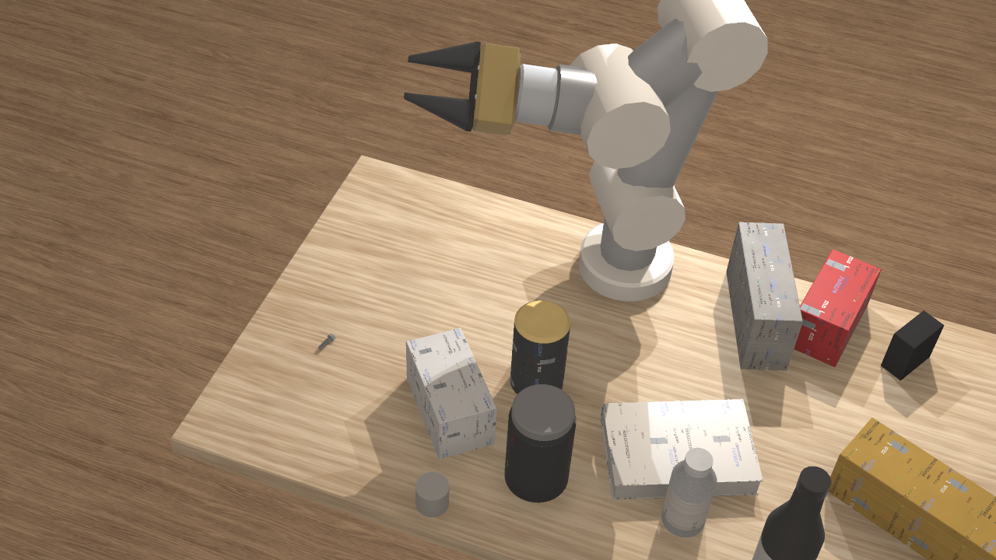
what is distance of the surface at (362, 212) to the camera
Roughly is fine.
I'd say 6 ft.
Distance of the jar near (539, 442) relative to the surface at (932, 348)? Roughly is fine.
Looks like 2 ft.
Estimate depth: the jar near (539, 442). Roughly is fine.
4 ft, roughly.
